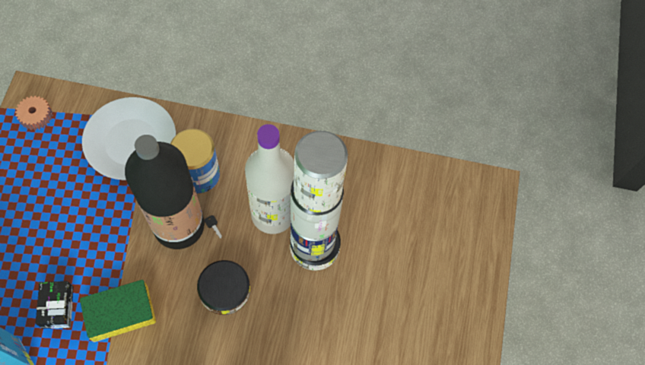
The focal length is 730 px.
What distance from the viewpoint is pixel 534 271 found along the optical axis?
198.4 cm

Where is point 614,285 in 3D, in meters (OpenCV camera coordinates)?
(0.795, 0.281, 1.977)

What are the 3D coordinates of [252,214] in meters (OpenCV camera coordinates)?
(-0.116, 0.053, 1.207)

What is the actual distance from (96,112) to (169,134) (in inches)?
5.40

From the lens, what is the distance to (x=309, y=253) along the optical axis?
3.790 ft

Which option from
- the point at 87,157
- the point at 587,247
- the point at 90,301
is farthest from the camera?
the point at 587,247

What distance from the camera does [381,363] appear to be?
1167 millimetres

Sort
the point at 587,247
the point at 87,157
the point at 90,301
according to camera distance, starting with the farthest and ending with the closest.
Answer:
the point at 587,247
the point at 87,157
the point at 90,301

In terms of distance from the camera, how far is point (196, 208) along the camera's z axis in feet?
3.774

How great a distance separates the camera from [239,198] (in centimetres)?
127.0

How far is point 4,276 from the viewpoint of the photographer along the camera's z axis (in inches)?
47.14

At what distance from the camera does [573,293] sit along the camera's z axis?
77.27 inches

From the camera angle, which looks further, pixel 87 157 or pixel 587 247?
pixel 587 247

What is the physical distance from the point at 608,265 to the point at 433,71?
75.7 cm

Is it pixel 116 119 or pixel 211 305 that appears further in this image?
pixel 116 119

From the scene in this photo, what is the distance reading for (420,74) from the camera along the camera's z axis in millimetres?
2219

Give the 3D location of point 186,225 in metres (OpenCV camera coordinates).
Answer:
(-0.215, 0.068, 1.149)

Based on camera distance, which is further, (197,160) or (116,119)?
(116,119)

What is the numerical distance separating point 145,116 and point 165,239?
259 mm

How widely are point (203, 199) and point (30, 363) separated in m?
0.378

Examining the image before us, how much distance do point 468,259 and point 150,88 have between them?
126.3 cm

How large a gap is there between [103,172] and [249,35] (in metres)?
1.098

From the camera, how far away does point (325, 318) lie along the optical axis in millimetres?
1192
